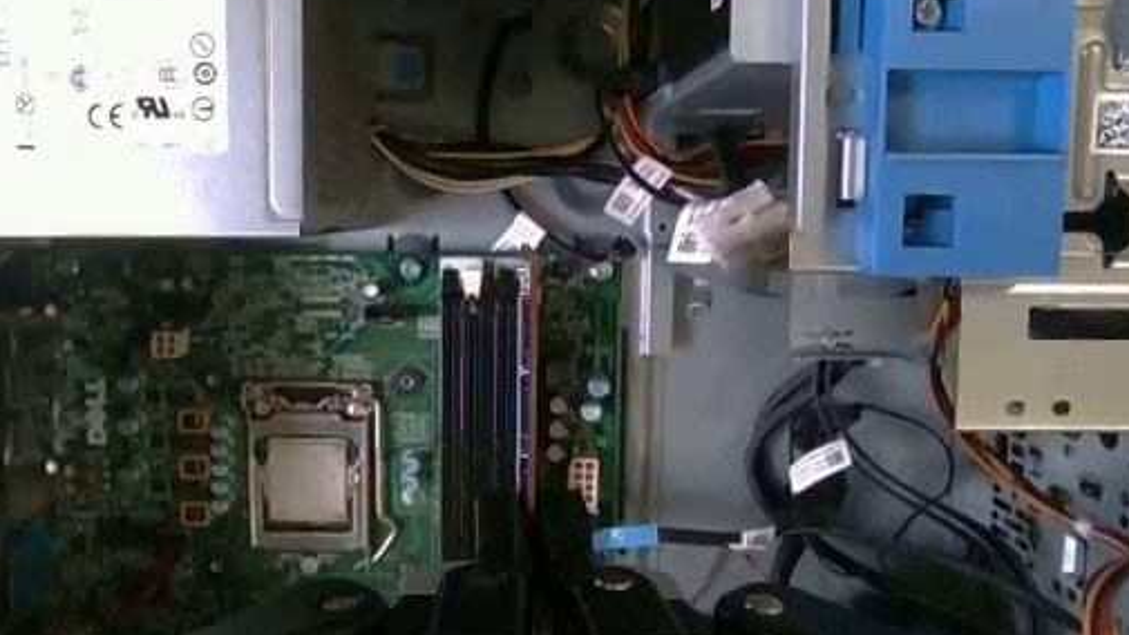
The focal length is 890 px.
**Question:** If a divider were set up midway between the blue drive bracket at (960,5) and the processor socket at (314,432), which compartment would the blue drive bracket at (960,5) end up in, from the camera's view: right or left?
**Answer:** Right

**Question:** To reach the blue drive bracket at (960,5) from the image centre, should the gripper move towards or away from the image's left edge?
**Answer:** Away from

**Question:** If the items were listed from top to bottom as they appear in the image, would the processor socket at (314,432) come before the blue drive bracket at (960,5)?
**Answer:** No

